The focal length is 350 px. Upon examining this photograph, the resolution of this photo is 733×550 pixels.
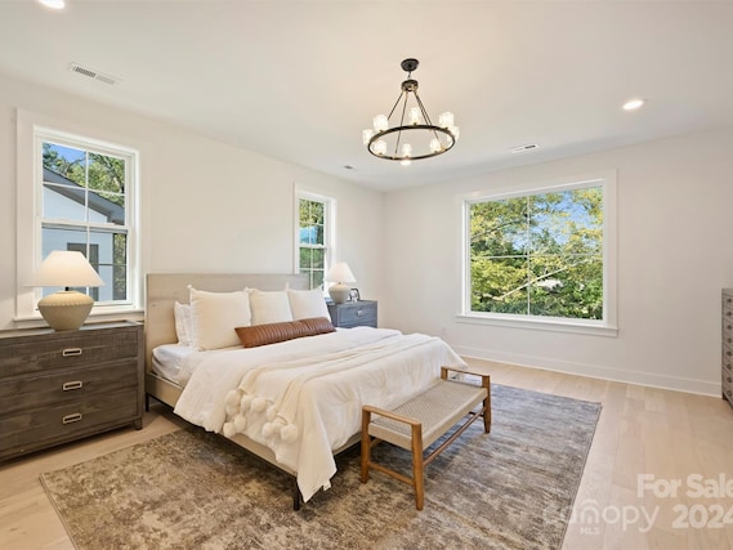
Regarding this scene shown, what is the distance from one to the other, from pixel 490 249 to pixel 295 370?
3832 millimetres

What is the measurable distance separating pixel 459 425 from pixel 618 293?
2624 millimetres

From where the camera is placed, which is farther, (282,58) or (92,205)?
(92,205)

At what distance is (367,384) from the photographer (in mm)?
2202

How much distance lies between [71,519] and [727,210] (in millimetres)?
5608

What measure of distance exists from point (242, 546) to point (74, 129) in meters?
3.23

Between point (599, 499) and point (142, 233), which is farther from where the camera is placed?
point (142, 233)

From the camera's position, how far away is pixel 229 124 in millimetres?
3316

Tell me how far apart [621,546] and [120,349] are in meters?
3.24

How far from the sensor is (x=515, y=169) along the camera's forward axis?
4691 mm

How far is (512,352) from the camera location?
4785 mm

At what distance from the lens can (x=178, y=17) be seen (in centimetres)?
194

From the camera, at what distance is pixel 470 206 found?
5235 millimetres

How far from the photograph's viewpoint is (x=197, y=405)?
2.33 meters

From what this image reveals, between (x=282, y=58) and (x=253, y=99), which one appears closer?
(x=282, y=58)

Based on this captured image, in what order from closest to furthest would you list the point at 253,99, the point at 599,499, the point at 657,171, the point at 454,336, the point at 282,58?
the point at 599,499, the point at 282,58, the point at 253,99, the point at 657,171, the point at 454,336

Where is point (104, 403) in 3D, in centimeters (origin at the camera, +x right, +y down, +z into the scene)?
(-191, 94, 251)

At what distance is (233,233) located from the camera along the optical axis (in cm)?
389

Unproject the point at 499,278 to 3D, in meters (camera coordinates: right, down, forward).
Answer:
(1.88, 0.06, 5.04)

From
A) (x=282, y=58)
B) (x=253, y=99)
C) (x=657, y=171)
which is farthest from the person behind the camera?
(x=657, y=171)

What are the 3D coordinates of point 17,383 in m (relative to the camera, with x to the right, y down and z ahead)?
(-2.20, 0.68, 2.16)

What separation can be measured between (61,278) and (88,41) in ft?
4.99

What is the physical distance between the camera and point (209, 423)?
218cm
